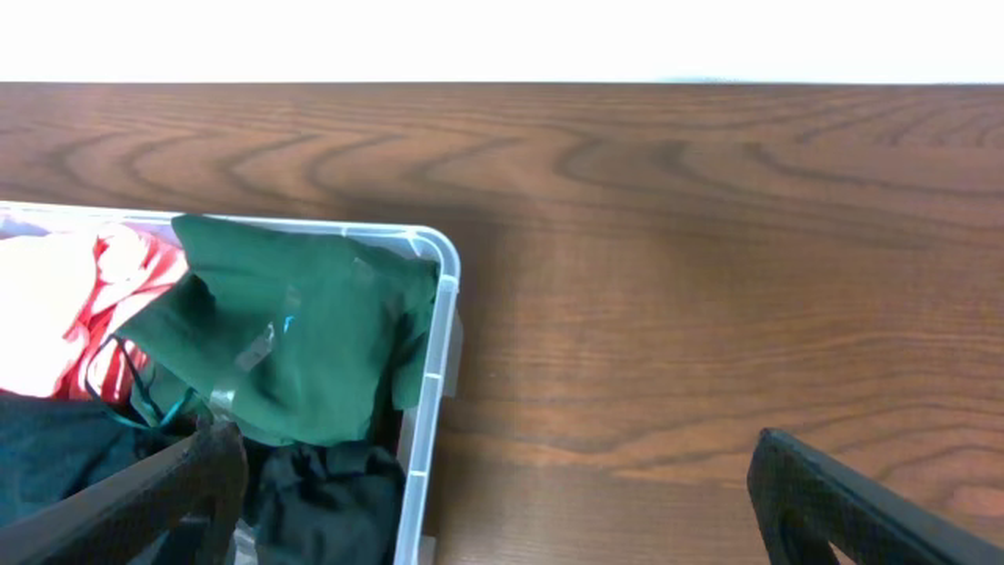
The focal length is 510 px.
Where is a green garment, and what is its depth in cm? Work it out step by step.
Position in the image: (291, 320)
Edges: (136, 314), (423, 358)
Span in pixels = √((423 - 136)² + (358 - 314)²) = 290 px
Real span ≈ 17.5 cm
Depth = focal length × real span / span in pixels = 510 × 17.5 / 290 = 30.8 cm
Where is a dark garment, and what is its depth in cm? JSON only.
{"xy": [325, 512], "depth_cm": 26.1}
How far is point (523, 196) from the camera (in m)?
0.458
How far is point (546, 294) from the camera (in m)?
0.427
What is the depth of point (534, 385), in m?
0.403
